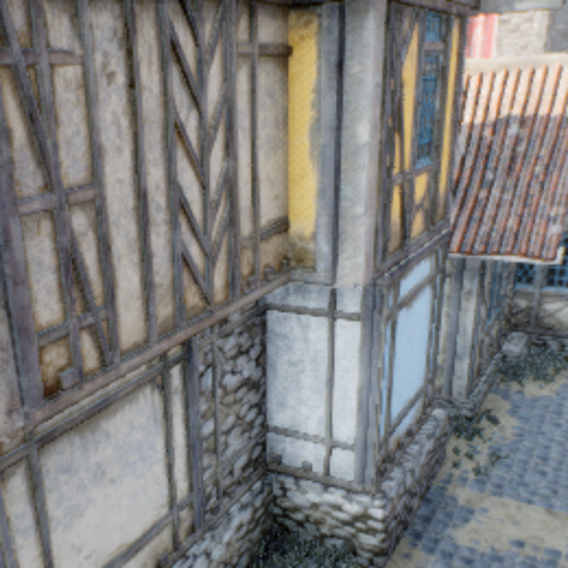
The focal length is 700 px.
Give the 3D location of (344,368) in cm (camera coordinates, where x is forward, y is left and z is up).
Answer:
(904, -72, -112)

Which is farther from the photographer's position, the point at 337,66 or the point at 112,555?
the point at 337,66

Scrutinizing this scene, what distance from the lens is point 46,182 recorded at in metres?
4.64

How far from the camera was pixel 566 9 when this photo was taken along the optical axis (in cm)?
4877

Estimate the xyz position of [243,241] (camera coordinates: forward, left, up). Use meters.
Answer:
(7.22, 0.45, 0.39)

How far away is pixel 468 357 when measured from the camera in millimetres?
13422

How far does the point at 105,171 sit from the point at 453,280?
29.7ft

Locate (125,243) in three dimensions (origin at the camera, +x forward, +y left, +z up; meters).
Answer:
(5.49, 1.28, 0.30)

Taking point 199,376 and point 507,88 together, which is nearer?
point 199,376

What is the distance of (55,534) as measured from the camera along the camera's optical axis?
230 inches

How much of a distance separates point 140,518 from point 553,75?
1075 centimetres

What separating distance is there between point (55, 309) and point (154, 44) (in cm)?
224

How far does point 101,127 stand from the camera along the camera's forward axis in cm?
512

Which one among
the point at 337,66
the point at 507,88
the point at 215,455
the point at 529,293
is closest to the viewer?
the point at 337,66

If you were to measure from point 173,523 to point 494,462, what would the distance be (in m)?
6.17

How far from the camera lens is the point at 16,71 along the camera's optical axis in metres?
4.32

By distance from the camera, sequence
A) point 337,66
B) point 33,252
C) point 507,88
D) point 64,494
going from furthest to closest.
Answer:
point 507,88
point 337,66
point 64,494
point 33,252

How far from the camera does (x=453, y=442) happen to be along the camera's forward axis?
12.9 m

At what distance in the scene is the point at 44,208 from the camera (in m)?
4.60

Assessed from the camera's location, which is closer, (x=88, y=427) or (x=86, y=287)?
(x=86, y=287)

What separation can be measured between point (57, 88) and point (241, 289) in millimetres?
3182

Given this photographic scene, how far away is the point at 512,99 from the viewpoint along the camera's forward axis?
536 inches

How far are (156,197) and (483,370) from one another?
10.7 m
